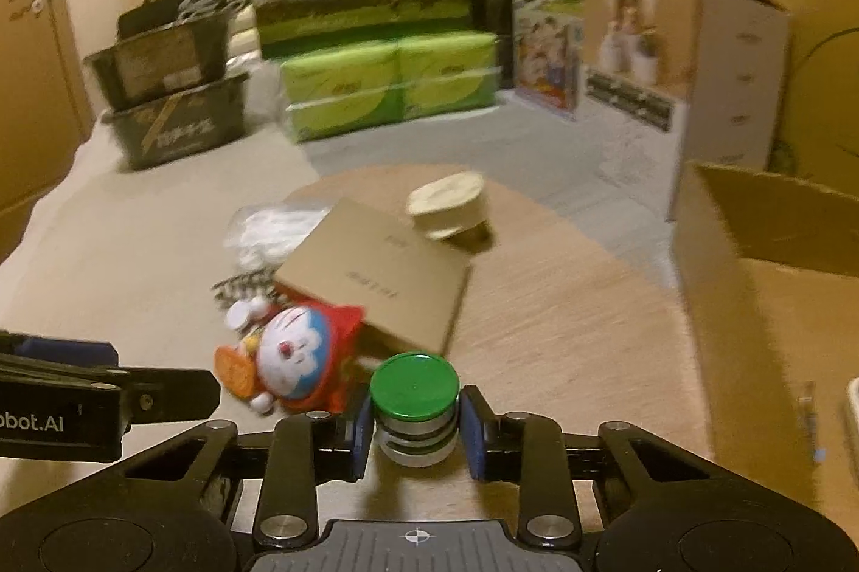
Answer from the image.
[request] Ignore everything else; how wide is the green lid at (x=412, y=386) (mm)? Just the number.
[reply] 26
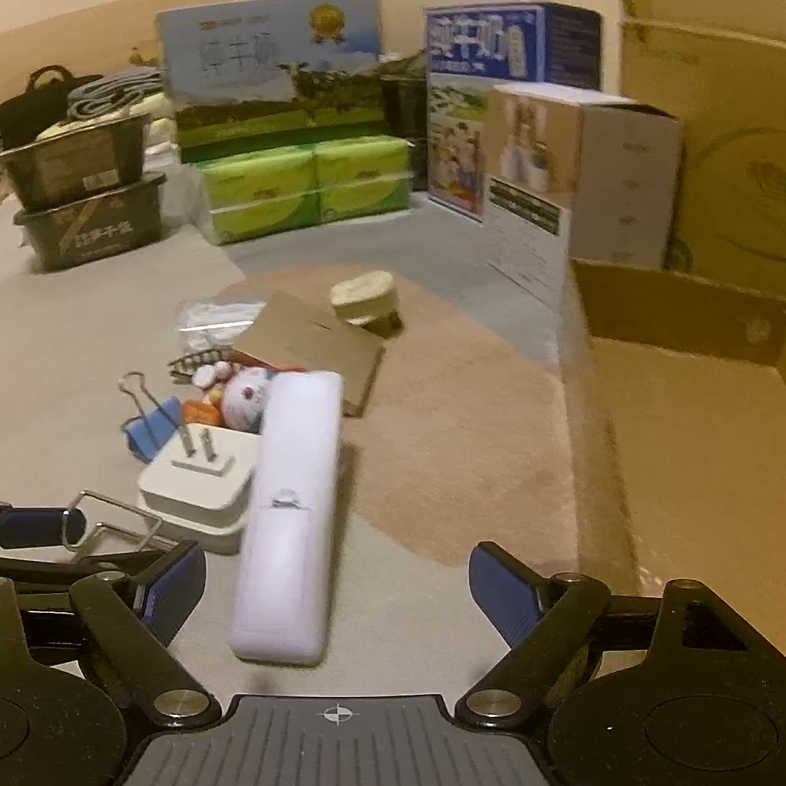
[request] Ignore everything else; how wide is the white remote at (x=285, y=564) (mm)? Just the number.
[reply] 37
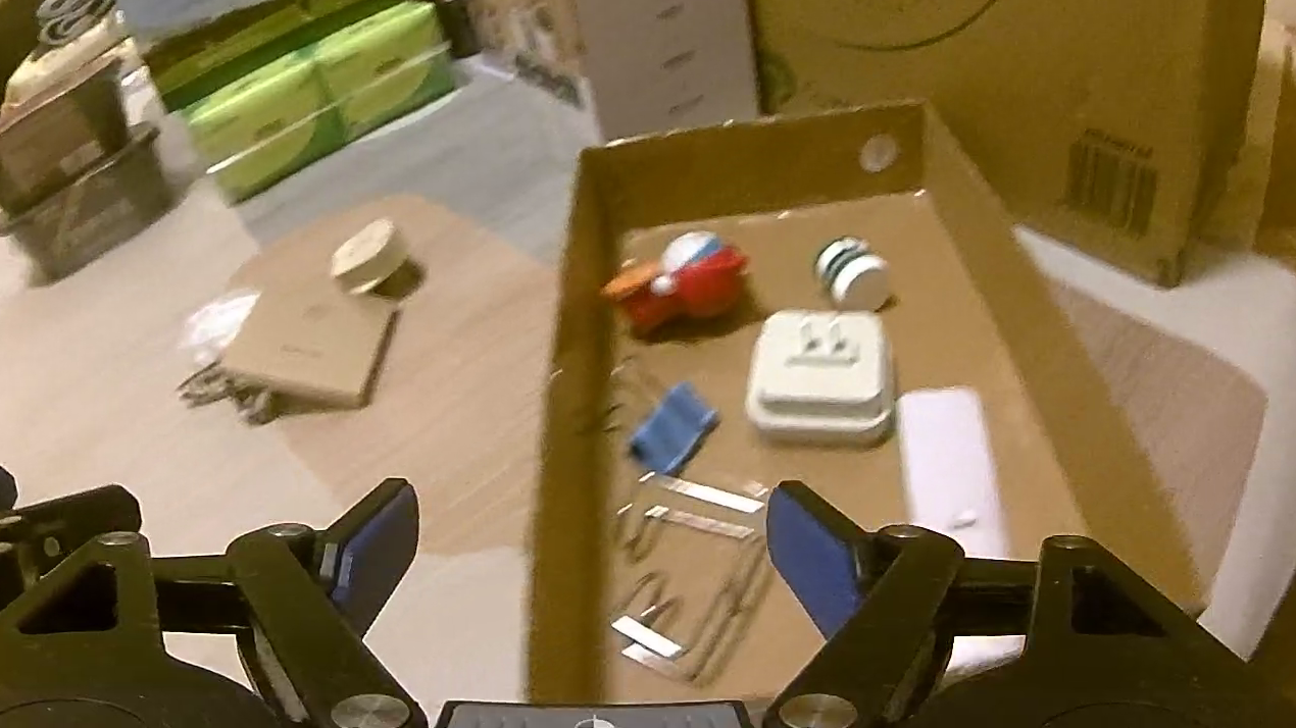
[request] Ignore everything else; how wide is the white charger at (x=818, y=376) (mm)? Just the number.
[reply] 63
